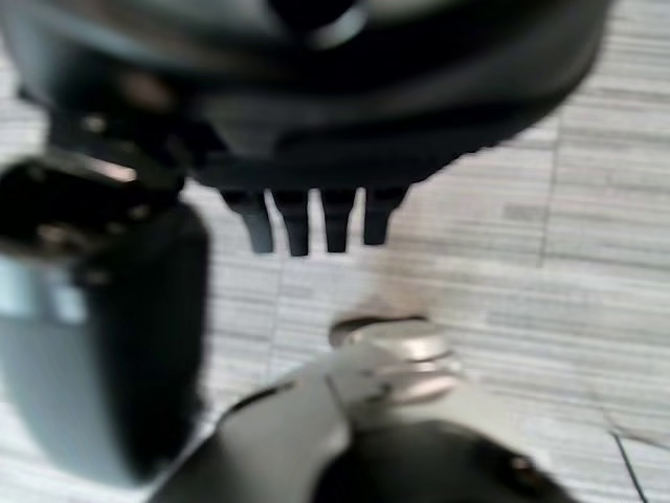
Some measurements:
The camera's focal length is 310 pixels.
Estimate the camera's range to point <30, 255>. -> 4.5cm
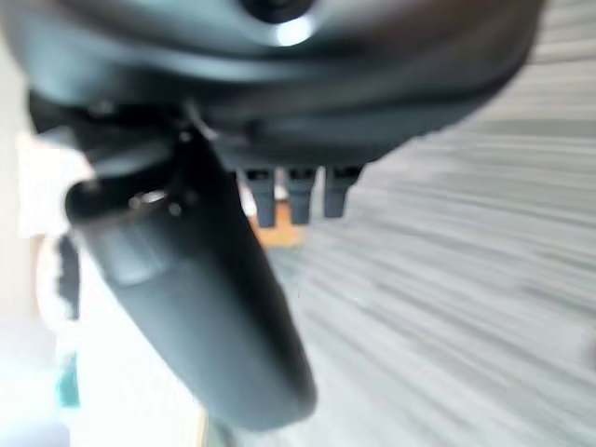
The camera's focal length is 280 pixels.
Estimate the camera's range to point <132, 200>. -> 5.5cm
